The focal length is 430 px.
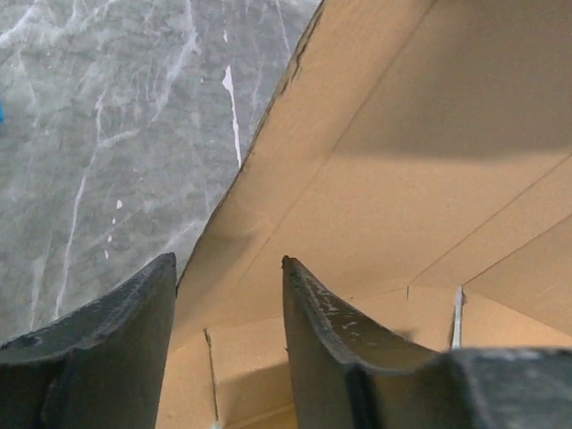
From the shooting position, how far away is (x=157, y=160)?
0.865 feet

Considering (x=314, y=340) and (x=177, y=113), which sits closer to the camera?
(x=314, y=340)

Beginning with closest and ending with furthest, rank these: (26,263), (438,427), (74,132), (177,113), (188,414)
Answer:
1. (438,427)
2. (26,263)
3. (74,132)
4. (188,414)
5. (177,113)

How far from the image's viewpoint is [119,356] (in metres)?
0.075

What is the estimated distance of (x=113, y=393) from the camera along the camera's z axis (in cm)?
7.1

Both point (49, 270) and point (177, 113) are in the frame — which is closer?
point (49, 270)

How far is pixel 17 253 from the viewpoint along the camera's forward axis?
194mm

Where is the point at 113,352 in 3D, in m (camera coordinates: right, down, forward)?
(-0.030, 0.024, 0.072)

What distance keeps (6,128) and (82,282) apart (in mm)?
86

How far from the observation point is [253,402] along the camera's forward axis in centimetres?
27.9

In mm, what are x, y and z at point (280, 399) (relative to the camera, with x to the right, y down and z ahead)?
(-5, 126, 294)

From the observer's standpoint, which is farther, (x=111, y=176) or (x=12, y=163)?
(x=111, y=176)

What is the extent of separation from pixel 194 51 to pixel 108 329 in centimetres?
26.4

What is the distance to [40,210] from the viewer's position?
206 millimetres

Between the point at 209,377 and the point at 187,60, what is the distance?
0.699ft

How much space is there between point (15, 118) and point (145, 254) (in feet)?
0.326

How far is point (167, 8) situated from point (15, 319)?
0.722 feet

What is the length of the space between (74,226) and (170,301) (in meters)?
0.121

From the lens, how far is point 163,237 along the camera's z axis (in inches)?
10.17

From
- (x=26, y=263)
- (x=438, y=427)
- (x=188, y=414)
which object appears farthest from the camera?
(x=188, y=414)

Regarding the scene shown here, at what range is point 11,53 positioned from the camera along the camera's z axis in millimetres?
206

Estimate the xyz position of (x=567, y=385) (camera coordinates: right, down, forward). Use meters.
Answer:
(0.021, 0.013, 0.034)

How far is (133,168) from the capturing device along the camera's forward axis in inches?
9.85
